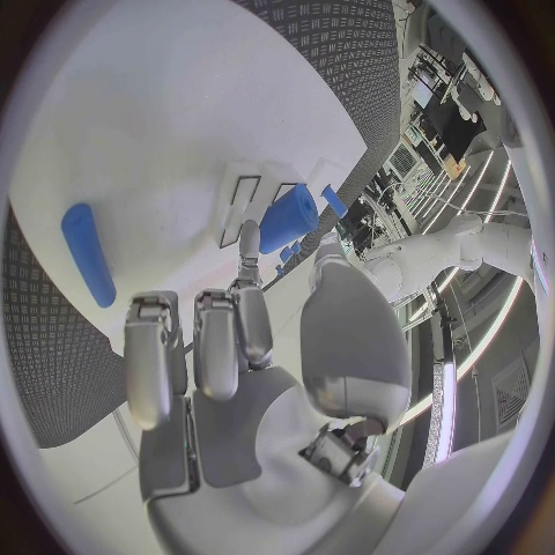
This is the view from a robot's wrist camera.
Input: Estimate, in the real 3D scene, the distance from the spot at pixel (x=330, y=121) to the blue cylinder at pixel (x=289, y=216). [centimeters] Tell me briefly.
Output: From the spot at pixel (x=330, y=121) to the blue cylinder at pixel (x=289, y=216) it is 9.3 centimeters.
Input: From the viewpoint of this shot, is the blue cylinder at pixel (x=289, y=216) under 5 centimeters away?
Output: no
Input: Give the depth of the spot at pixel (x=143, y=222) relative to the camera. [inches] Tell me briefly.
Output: Measured from the camera, the spot at pixel (x=143, y=222) is 2.7 inches away.
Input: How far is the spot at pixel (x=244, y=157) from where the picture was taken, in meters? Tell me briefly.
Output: The camera is separated from the spot at pixel (x=244, y=157) by 0.091 meters.
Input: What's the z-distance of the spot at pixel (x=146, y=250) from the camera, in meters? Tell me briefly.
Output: From the lens, the spot at pixel (x=146, y=250) is about 0.083 meters away.
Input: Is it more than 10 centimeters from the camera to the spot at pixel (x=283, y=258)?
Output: yes
